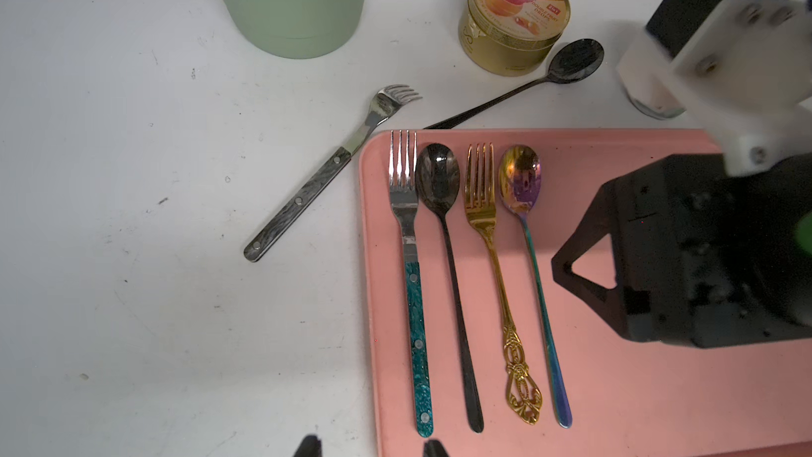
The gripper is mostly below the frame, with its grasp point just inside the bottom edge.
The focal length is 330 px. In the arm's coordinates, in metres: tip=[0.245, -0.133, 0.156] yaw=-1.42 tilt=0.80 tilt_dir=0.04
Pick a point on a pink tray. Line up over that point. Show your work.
Pink tray: at (652, 435)
Going straight down, the gripper lands at: (352, 410)
Error right in the image ≈ 0.222 m
Error up in the image ≈ -0.020 m
Image right, in the arm's axes = (cos(yaw), sin(yaw)) = (cos(-1.42), sin(-1.42)) = (0.150, -0.989)
Image up, in the arm's axes = (-sin(yaw), cos(yaw)) = (0.989, 0.150)
Move = error right × image right + error up × image up = 0.222 × (0.150, -0.989) + (-0.020) × (0.989, 0.150) = (0.014, -0.223) m
Target = tip + move = (0.245, -0.133) + (0.014, -0.223) = (0.259, -0.356) m
Length of the move = √(0.014² + (-0.223)²) = 0.223 m
Already lined up (within 0.02 m)? 0.223 ≥ 0.02, so no
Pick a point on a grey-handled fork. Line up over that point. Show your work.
Grey-handled fork: at (312, 187)
Going straight down, the gripper lands at: (352, 410)
Error right in the image ≈ -0.035 m
Error up in the image ≈ 0.157 m
Image right, in the arm's axes = (cos(yaw), sin(yaw)) = (cos(-1.42), sin(-1.42)) = (0.150, -0.989)
Image up, in the arm's axes = (-sin(yaw), cos(yaw)) = (0.989, 0.150)
Move = error right × image right + error up × image up = -0.035 × (0.150, -0.989) + 0.157 × (0.989, 0.150) = (0.150, 0.058) m
Target = tip + move = (0.245, -0.133) + (0.150, 0.058) = (0.395, -0.075) m
Length of the move = √(0.150² + 0.058²) = 0.161 m
Already lined up (within 0.02 m)? 0.161 ≥ 0.02, so no
